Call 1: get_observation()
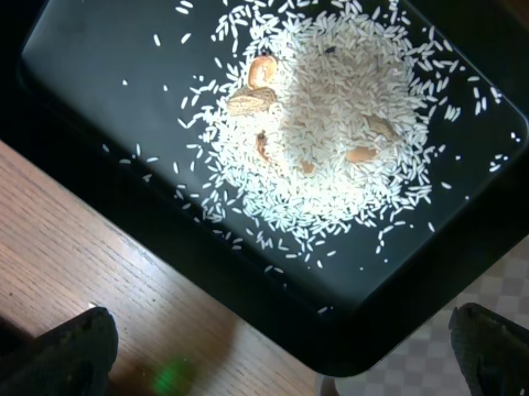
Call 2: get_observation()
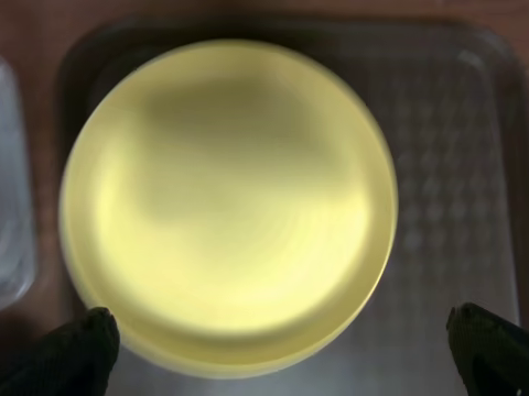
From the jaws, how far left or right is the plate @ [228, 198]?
3.1 cm to the left
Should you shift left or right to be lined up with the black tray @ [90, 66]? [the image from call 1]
left
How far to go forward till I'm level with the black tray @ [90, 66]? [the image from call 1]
13.8 cm
